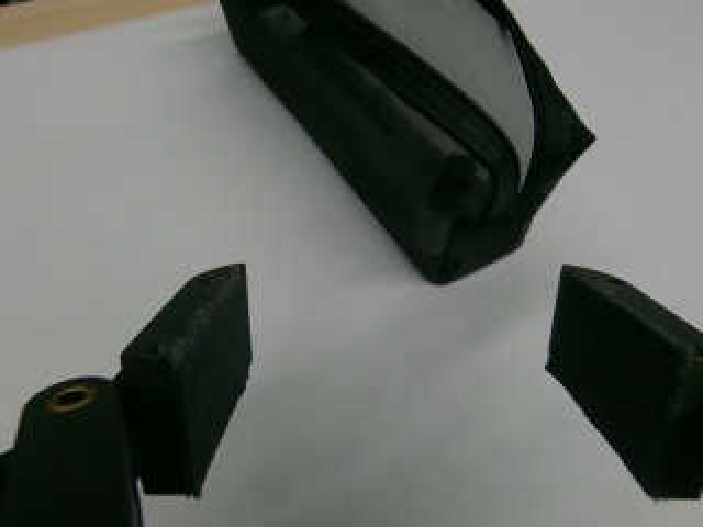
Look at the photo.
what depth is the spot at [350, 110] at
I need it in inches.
~7.3 in

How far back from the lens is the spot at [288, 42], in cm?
~21.4 cm

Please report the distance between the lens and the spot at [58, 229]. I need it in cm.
~20.8 cm

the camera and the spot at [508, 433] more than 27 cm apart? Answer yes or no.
no

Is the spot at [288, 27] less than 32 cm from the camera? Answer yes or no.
yes

